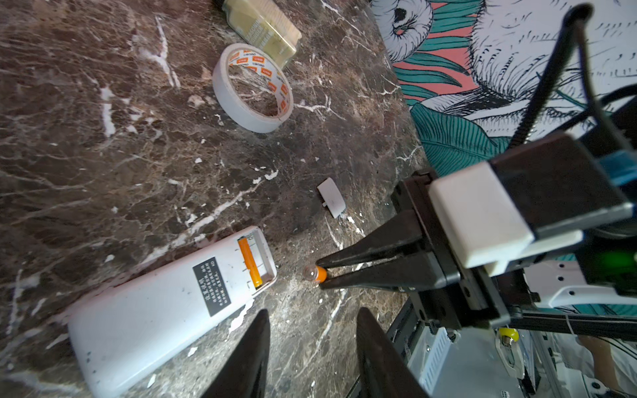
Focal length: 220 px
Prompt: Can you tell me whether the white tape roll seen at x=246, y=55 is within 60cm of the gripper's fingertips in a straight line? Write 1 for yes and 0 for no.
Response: 1

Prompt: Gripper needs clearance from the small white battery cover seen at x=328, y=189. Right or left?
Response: Left.

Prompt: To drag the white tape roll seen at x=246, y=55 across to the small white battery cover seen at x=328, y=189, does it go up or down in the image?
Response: Down.

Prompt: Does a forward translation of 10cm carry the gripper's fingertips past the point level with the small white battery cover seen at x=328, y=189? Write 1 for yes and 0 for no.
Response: 0

